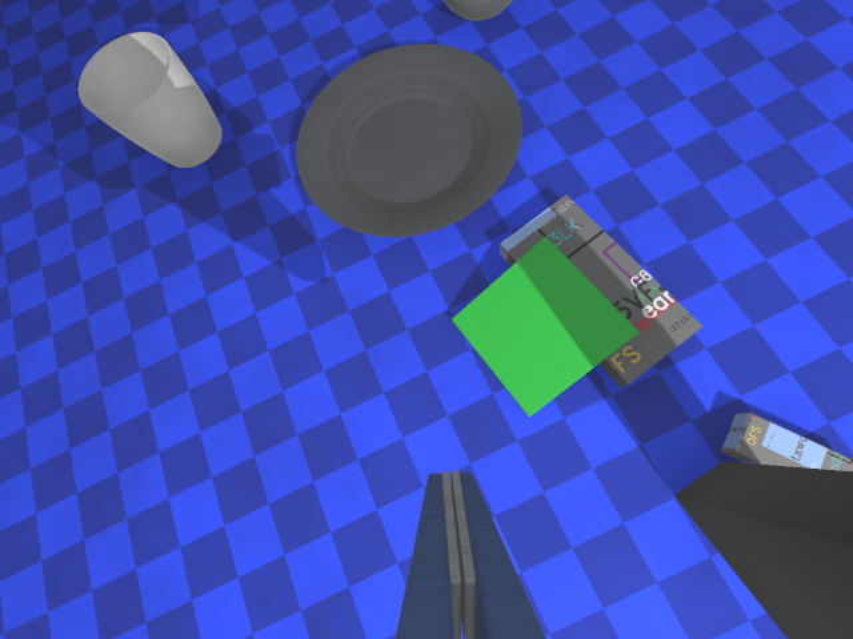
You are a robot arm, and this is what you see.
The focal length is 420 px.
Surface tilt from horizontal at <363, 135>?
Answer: About 1 degree.
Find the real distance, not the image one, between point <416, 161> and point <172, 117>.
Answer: About 6.6 inches.
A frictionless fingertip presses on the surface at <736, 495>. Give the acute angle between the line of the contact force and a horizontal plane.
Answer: About 0 degrees.
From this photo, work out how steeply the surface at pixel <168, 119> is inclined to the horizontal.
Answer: About 85 degrees.
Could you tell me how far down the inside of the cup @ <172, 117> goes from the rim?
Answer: About 2.3 inches.
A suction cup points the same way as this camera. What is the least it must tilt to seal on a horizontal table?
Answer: About 18 degrees.
